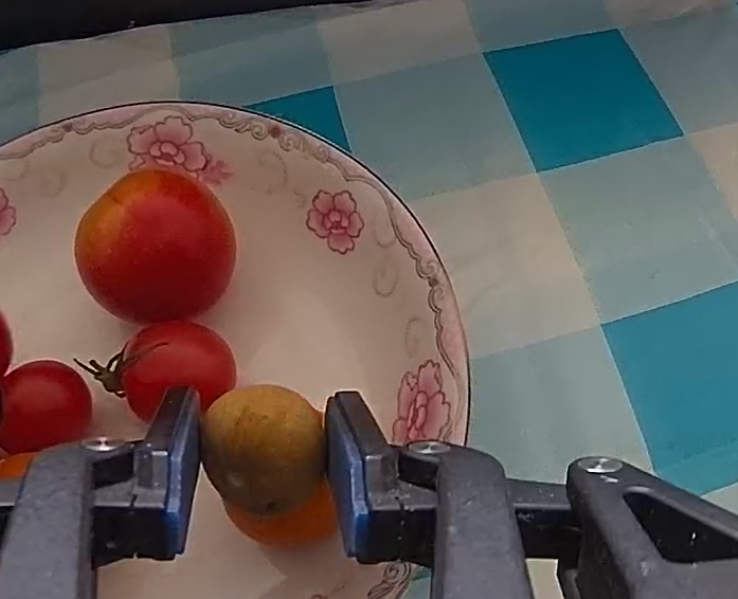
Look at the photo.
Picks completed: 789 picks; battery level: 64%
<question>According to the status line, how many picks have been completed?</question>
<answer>A total of 789 picks have been completed.</answer>
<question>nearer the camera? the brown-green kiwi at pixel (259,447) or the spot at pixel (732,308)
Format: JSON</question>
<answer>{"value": "brown-green kiwi at pixel (259,447)"}</answer>
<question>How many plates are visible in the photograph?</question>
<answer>One plate</answer>
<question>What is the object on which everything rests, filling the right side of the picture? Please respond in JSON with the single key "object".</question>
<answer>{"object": "checkered tablecloth"}</answer>
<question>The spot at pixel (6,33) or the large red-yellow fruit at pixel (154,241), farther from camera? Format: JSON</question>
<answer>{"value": "spot at pixel (6,33)"}</answer>
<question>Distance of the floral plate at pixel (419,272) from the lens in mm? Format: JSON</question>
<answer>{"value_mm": 196}</answer>
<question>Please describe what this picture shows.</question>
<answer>A gripper with two dark jaws holds a small round brownish fruit above a flower-patterned plate of red and orange produce on a blue and white checkered cloth.</answer>
